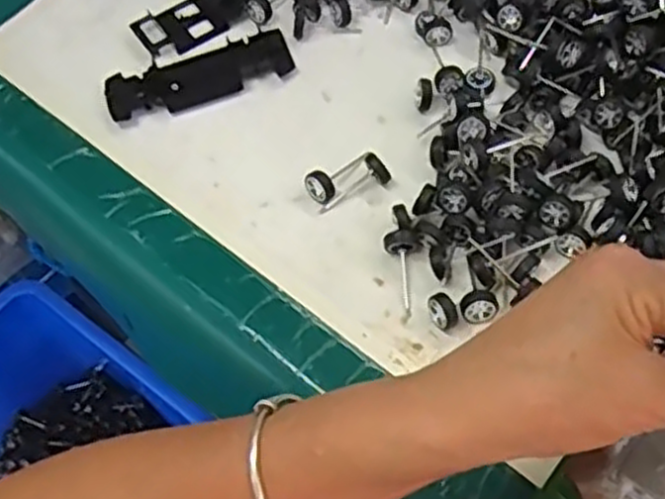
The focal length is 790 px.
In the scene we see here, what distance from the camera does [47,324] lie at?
104.9cm

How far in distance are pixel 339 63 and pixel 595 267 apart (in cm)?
30.4

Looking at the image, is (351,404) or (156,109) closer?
(351,404)

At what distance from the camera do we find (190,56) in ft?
1.828

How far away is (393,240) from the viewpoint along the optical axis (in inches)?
17.42

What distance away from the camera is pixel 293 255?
1.528 feet

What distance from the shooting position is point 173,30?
56.5 centimetres

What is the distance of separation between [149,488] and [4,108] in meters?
0.350

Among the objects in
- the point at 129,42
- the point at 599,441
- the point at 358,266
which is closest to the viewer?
the point at 599,441

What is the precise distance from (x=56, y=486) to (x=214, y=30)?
35.3cm

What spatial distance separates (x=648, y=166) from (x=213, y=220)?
0.256 meters

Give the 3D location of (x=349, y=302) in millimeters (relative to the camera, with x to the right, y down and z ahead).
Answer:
(10, 29, 438)

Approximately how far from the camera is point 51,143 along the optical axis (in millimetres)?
523

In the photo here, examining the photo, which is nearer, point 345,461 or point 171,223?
point 345,461

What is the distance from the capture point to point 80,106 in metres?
0.528

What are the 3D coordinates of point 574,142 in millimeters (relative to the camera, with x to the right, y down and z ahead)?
(145, -64, 467)

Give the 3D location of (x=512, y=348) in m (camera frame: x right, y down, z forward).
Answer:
(0.063, 0.034, 0.274)

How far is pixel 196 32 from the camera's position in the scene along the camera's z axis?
1.851 ft

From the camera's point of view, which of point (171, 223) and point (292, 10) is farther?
point (292, 10)

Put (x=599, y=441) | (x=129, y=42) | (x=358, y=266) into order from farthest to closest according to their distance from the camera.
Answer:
1. (x=129, y=42)
2. (x=358, y=266)
3. (x=599, y=441)

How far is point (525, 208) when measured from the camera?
1.413ft

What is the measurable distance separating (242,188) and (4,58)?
22.5 cm

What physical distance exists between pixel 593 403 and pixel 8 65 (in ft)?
1.581
